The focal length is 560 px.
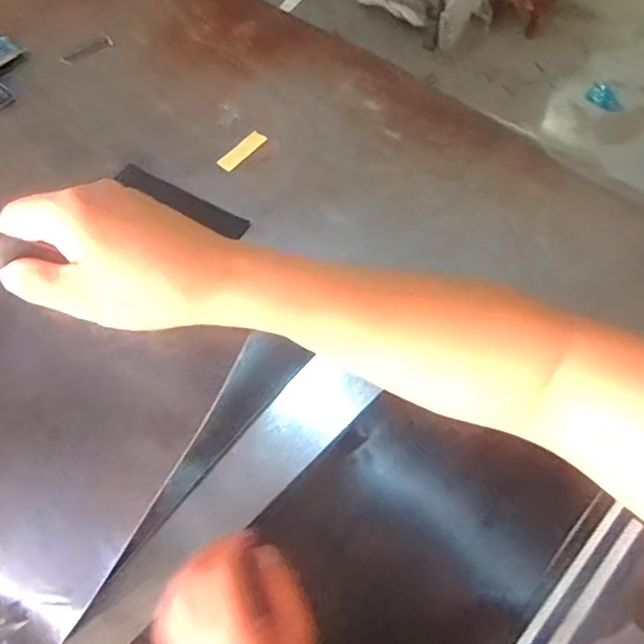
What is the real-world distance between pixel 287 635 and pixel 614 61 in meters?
2.146

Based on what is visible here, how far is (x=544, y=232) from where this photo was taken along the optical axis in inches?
27.47

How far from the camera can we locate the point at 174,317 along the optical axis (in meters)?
0.274

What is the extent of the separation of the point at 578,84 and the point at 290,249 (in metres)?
1.693

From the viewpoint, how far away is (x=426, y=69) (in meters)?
2.190

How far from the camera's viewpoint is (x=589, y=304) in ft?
2.121

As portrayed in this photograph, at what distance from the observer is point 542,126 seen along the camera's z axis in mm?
1857

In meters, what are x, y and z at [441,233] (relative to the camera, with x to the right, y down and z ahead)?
(0.151, -0.115, 0.709)

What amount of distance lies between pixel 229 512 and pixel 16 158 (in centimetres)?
61.6

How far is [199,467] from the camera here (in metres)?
0.608

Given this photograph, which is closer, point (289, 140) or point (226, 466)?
point (226, 466)

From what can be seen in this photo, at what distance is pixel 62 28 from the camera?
3.178 feet

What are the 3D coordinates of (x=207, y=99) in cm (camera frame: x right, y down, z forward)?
(-18.3, -35.5, 85.3)

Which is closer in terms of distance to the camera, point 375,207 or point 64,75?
point 375,207

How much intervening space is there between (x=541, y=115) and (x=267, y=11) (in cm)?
126.6

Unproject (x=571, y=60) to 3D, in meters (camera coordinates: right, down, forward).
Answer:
(0.900, -0.942, 1.930)

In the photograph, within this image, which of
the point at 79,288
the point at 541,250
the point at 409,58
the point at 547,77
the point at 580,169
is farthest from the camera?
the point at 409,58

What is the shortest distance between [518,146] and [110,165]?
586 mm

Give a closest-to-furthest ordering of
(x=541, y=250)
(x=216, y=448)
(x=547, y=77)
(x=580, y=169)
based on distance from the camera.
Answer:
(x=216, y=448) → (x=541, y=250) → (x=580, y=169) → (x=547, y=77)

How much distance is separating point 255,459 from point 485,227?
389mm

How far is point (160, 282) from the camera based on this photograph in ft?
0.880

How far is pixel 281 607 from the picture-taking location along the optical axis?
447 mm
